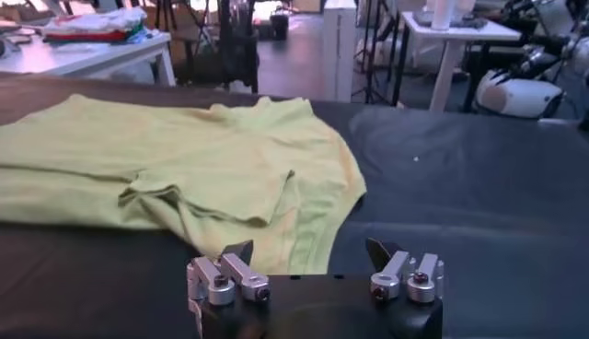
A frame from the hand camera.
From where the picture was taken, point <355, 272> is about 267 mm away.
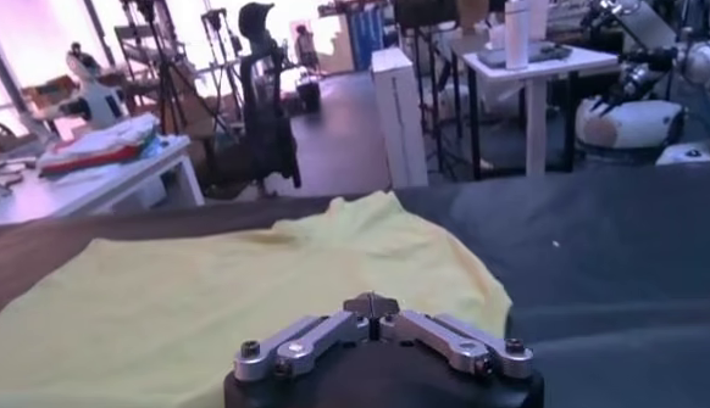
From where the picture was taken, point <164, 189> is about 2743 mm away.
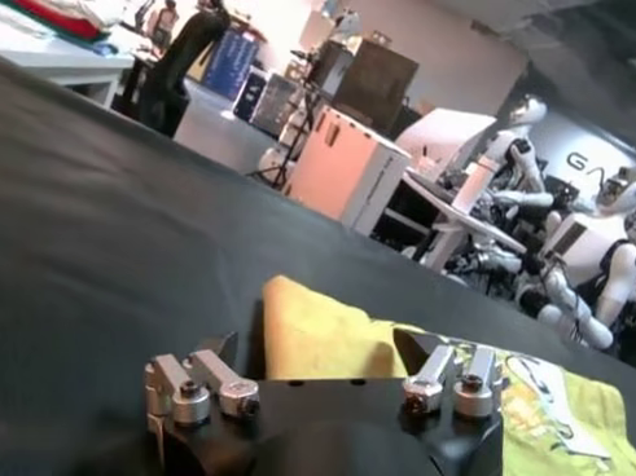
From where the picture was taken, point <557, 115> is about 6874 mm away.
